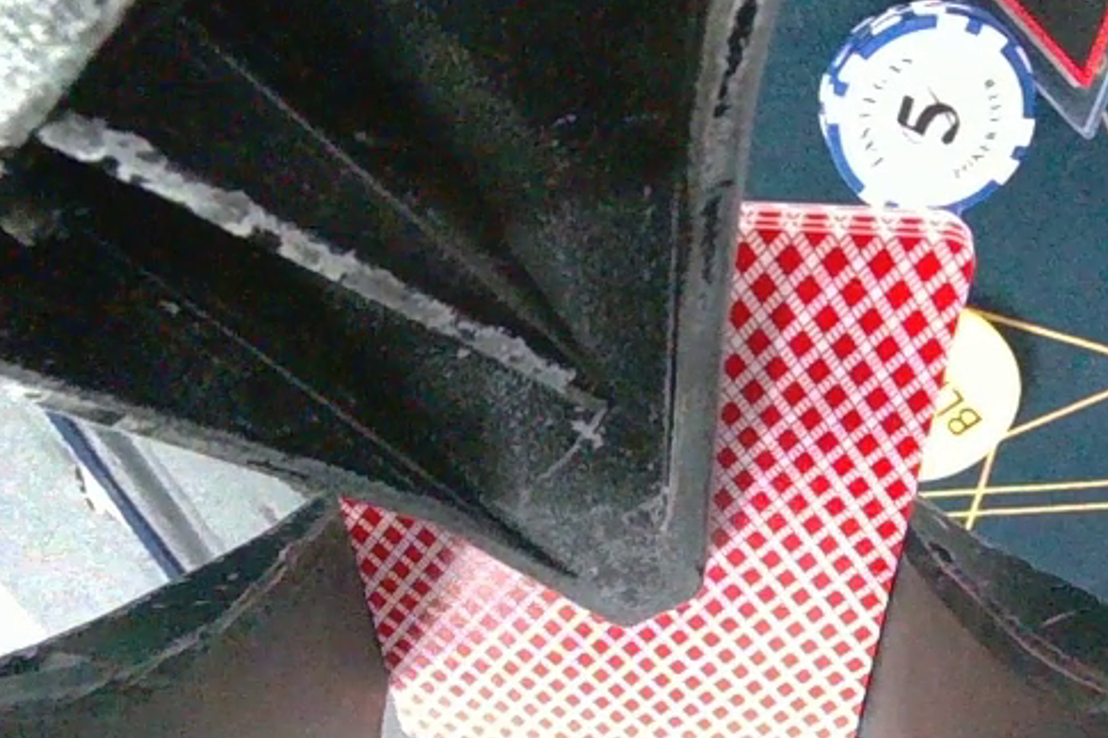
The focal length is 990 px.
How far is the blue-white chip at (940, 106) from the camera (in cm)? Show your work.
Actual size ≈ 4.1 cm
Endpoints: (821, 106), (1033, 106)
Size in pixels = 1033 − 821 = 212 px
Depth = focal length × actual size / size in pixels = 990 × 4.1 / 212 = 19.1 cm
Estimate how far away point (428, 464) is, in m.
0.083
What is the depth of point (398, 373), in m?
0.078
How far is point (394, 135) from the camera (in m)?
0.064
